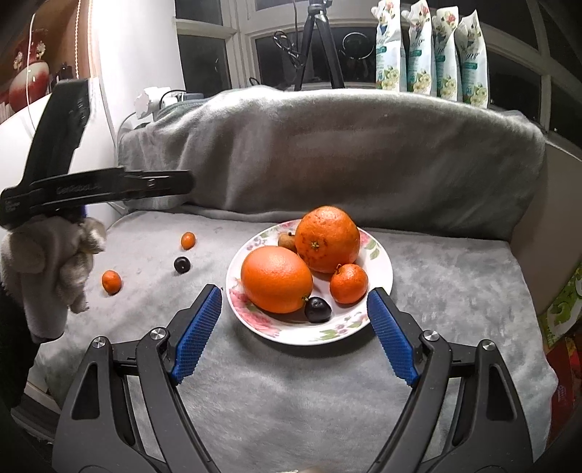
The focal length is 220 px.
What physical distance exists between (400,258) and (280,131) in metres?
0.23

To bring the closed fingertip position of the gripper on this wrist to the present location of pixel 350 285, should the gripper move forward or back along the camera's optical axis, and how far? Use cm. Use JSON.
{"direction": "forward", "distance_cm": 7.3}

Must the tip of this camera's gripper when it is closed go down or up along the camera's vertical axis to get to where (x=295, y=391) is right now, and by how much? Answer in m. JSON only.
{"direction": "down", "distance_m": 0.100}

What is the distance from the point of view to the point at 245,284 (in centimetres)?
20.5

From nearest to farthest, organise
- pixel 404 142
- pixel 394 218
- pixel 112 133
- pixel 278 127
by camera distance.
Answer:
pixel 404 142
pixel 278 127
pixel 394 218
pixel 112 133

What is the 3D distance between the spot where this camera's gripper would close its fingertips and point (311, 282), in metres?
0.08

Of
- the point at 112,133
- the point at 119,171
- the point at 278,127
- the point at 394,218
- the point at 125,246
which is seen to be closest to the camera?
the point at 119,171

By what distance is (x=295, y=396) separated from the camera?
0.491 feet

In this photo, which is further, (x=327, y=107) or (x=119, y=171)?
(x=327, y=107)

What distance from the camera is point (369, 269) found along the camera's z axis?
0.24m

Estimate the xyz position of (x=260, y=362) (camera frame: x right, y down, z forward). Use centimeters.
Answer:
(-2.9, 12.3, 18.0)

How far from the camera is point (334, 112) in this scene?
0.811 ft

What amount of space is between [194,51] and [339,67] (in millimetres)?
778

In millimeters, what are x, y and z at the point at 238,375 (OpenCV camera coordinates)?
(-49, 133, 169)

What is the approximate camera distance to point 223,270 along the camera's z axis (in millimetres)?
287

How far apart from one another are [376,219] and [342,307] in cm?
15.6

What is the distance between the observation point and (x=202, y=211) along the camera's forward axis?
412 mm

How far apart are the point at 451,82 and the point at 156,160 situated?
0.60 m

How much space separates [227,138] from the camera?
0.31 metres

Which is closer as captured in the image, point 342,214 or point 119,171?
point 119,171

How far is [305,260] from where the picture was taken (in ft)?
0.80

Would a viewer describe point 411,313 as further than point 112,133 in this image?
No

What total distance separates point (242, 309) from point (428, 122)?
297 millimetres

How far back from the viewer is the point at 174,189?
0.483 ft

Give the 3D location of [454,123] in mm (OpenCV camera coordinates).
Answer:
(197, -130, 197)

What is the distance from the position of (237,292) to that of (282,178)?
0.17 metres

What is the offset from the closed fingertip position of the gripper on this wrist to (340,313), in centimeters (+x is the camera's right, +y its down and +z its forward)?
(4.5, 4.5, 7.5)
